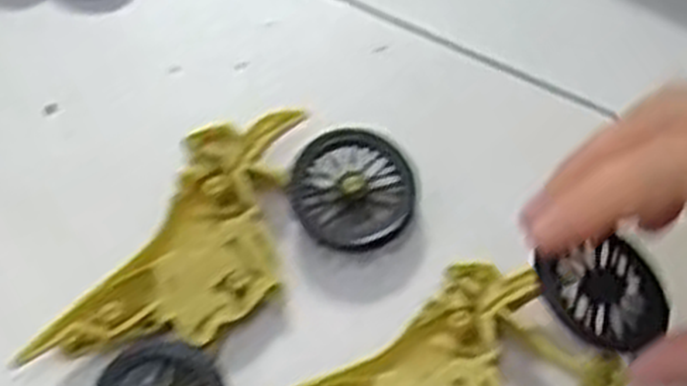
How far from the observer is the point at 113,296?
0.302 m

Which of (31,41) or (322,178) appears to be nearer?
(322,178)

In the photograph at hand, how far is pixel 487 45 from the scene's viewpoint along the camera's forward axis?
349 millimetres

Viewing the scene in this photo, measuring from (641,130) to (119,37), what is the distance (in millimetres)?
178

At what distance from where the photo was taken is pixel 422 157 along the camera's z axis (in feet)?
1.078

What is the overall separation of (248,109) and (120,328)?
83mm

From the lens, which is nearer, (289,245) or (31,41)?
(289,245)

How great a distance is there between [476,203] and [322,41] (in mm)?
75

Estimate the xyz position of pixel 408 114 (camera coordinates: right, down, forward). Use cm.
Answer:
(2.1, -2.5, 33.7)

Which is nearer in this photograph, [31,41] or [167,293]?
[167,293]

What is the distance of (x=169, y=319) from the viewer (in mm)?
301

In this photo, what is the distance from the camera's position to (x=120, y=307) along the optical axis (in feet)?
0.989

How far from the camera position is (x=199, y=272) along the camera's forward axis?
1.005ft

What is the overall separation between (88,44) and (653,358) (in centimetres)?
20.2

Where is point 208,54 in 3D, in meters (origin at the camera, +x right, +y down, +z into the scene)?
(-0.044, -0.045, 0.348)

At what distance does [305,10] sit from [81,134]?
8.3cm

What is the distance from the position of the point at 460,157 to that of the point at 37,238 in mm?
131

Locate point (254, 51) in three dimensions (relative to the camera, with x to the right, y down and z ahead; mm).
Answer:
(-29, -46, 348)

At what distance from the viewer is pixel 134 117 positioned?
0.339 meters

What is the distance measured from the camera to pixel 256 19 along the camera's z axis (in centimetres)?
35.2

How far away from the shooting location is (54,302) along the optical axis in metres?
0.314
